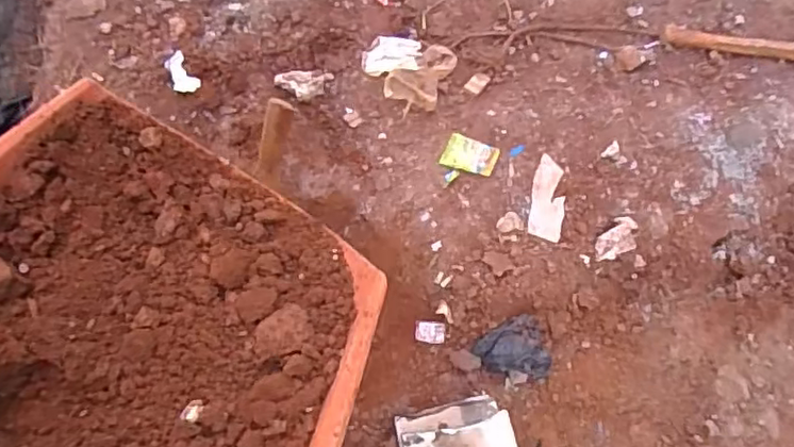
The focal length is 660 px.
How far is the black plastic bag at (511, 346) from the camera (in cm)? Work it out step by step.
Opposite edges: (471, 352), (548, 352)
True size ~ 15.6 cm
Size in pixels = 548 - 471 = 77 px
Depth = focal length * true size / size in pixels = 660 * 15.6 / 77 = 133.7 cm
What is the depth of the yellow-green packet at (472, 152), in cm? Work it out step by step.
Opposite edges: (445, 147), (494, 166)
True size ~ 12.0 cm
Size in pixels = sqrt((494 - 445)**2 + (166 - 147)**2) = 53 px
Depth = focal length * true size / size in pixels = 660 * 12.0 / 53 = 149.4 cm
